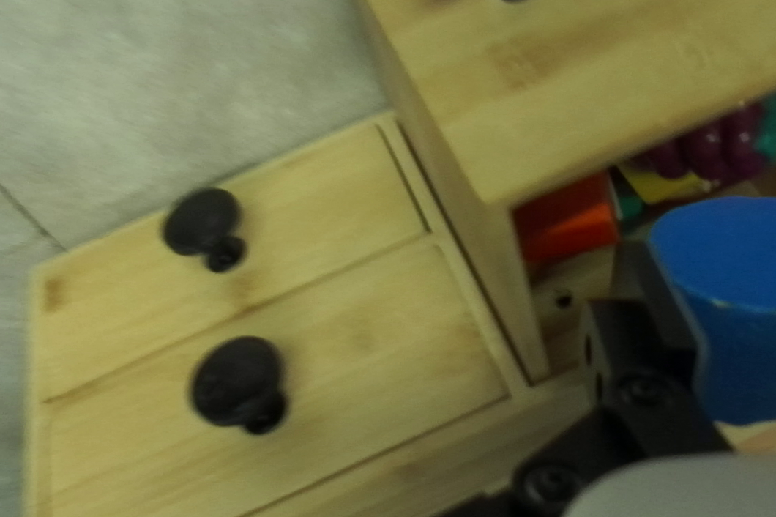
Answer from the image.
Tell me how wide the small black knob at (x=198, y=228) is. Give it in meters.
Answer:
0.029 m
